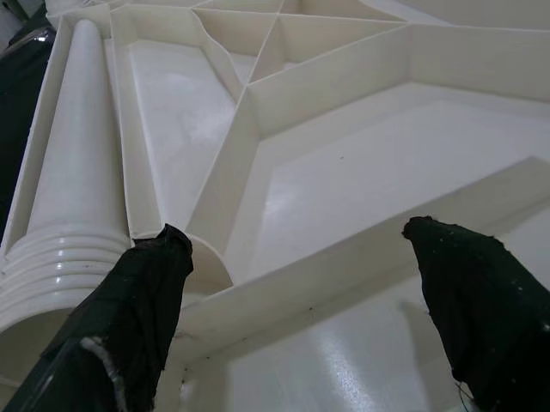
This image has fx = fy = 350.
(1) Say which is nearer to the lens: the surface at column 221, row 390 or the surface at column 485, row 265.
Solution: the surface at column 485, row 265
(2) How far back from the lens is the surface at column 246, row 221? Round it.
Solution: approximately 17 cm
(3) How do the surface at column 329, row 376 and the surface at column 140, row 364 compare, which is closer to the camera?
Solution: the surface at column 140, row 364
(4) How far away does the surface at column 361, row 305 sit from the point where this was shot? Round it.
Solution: approximately 13 cm
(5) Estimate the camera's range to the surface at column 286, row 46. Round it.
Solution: approximately 26 cm
